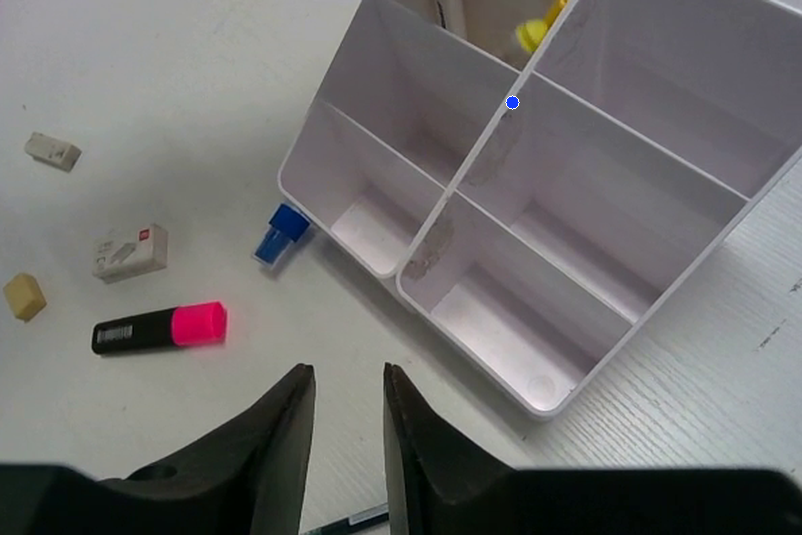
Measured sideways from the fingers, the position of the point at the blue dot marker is 6.3 cm to the right.
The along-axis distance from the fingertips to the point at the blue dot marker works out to 12.2 cm.
